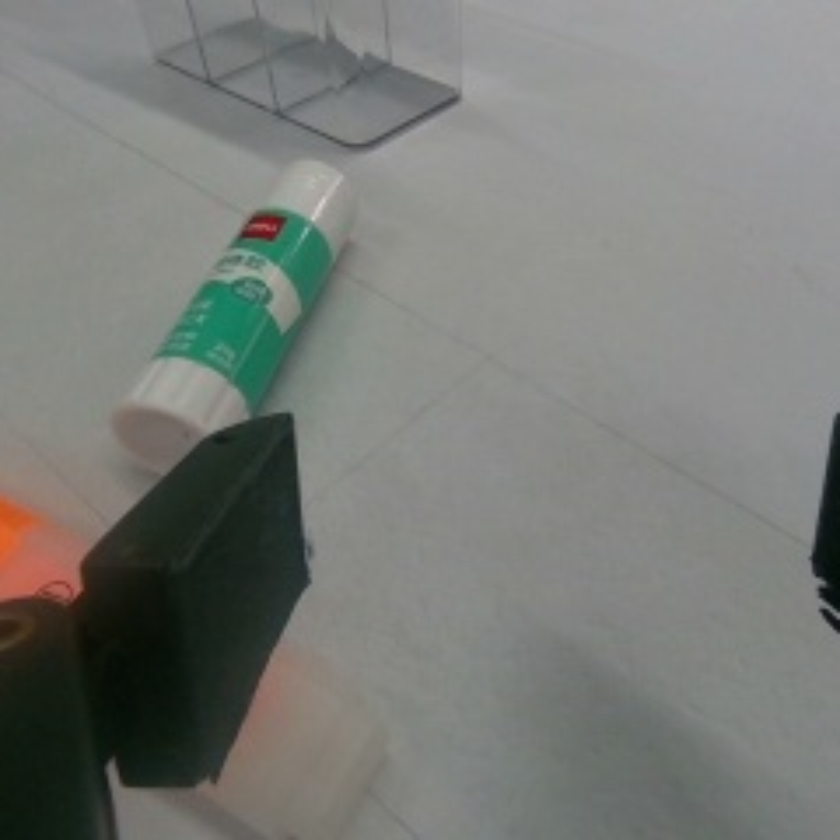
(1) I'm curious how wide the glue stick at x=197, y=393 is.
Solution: 2.3 centimetres.
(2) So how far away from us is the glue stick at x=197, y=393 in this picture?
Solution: 15.6 centimetres.
